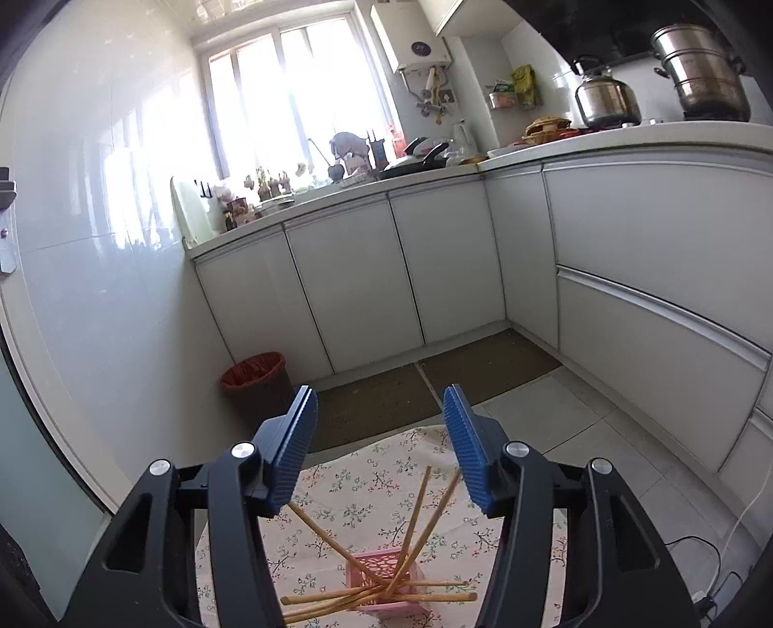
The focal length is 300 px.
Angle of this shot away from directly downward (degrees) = 66
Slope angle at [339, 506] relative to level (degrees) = 0
